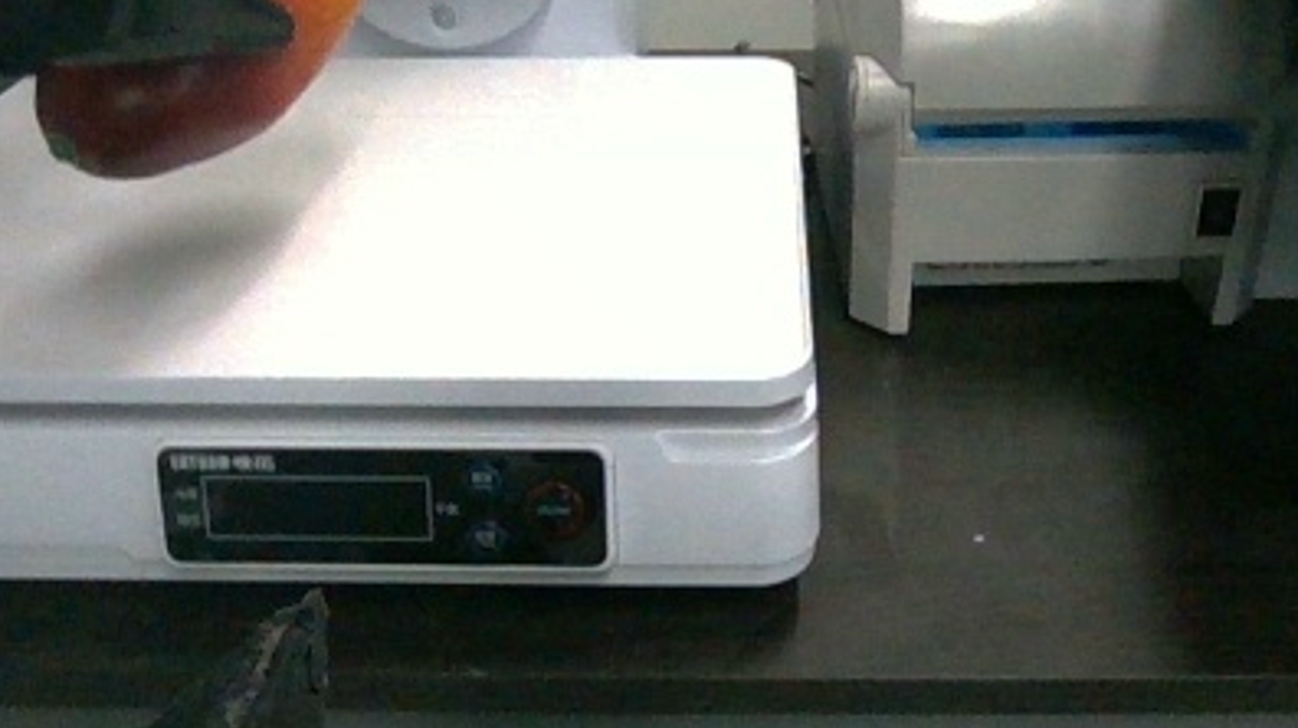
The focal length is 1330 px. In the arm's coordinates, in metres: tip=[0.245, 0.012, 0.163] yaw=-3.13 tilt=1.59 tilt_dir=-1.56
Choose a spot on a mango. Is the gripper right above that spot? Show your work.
Mango: at (188, 116)
Going straight down, the gripper lands: below the picture
Offset right in the picture ≈ -0.171 m
Offset up in the picture ≈ 0.286 m
Picture right, in the arm's axes = (cos(yaw), sin(yaw)) = (cos(-3.13), sin(-3.13)) = (-1.000, -0.012)
Picture up, in the arm's axes = (-sin(yaw), cos(yaw)) = (0.012, -1.000)
Move = offset right × picture right + offset up × picture up = -0.171 × (-1.000, -0.012) + 0.286 × (0.012, -1.000) = (0.174, -0.284) m
Target = tip + move = (0.245, 0.012) + (0.174, -0.284) = (0.419, -0.272) m
Length of the move = √(0.174² + (-0.284)²) = 0.333 m
Lined up (within 0.02 m)? 0.333 ≥ 0.02, so no
